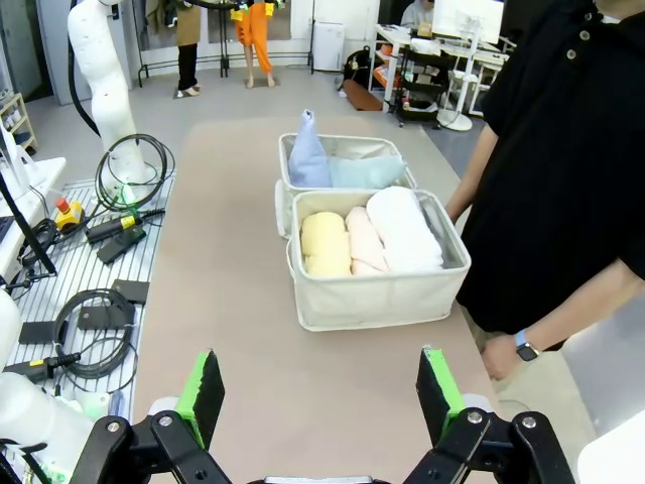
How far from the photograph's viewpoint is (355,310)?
582mm

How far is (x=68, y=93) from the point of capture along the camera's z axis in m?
3.37

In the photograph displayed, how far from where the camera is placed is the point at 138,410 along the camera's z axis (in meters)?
0.49

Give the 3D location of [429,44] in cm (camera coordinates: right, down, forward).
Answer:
(102.2, -198.0, 303.8)

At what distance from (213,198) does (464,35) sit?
3055 millimetres

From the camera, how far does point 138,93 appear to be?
3518 mm

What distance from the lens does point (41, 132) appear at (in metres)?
2.96

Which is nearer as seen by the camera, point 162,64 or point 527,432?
point 527,432

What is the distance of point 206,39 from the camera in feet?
12.27

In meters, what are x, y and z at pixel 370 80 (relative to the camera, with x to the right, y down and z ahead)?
(0.489, -1.782, 3.526)

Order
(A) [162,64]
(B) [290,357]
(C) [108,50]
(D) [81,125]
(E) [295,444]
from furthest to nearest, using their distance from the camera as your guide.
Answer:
(A) [162,64] > (D) [81,125] > (C) [108,50] > (B) [290,357] > (E) [295,444]

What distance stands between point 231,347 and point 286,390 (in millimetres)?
122

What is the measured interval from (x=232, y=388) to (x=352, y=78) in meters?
3.83

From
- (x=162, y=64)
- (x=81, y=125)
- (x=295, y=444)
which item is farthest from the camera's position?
(x=162, y=64)

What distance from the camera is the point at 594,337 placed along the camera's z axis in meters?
1.66

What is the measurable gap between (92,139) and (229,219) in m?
2.90

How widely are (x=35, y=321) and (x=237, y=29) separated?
3.75 meters

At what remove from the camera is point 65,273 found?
83.6cm

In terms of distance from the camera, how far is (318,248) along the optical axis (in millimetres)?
654

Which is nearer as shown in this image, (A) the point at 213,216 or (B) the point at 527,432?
(B) the point at 527,432

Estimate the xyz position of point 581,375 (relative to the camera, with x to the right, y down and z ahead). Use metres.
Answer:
(1.341, 0.650, 1.497)

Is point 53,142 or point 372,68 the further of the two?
point 372,68

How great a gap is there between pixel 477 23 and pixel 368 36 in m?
1.84
